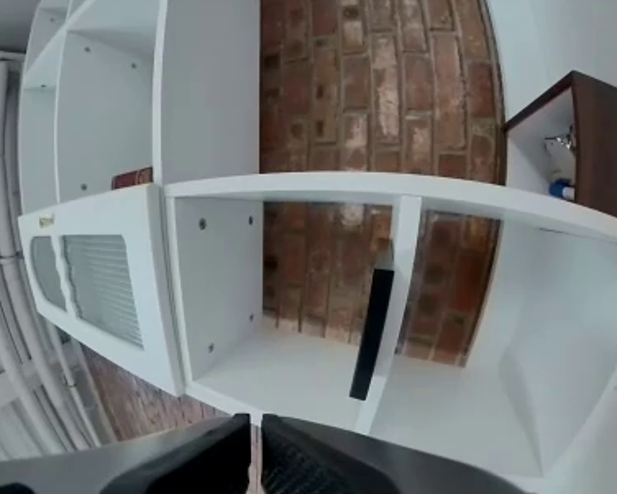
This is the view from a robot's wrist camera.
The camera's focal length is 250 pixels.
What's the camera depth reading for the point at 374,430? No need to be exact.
The range from the camera to the point at 374,430 is 24 centimetres.
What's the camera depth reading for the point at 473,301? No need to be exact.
The range from the camera to the point at 473,301 is 45 centimetres.
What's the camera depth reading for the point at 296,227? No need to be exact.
The range from the camera to the point at 296,227 is 53 centimetres.
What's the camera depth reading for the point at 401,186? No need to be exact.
The range from the camera to the point at 401,186 is 19 centimetres.
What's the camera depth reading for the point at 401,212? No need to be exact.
The range from the camera to the point at 401,212 is 19 centimetres.
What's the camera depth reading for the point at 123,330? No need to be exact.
The range from the camera to the point at 123,330 is 31 centimetres.
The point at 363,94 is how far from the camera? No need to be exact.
The point at 363,94 has a depth from the camera of 46 centimetres.
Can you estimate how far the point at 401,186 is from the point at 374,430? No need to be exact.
The real-world distance between the point at 374,430 and the point at 401,186 is approximately 26 centimetres.
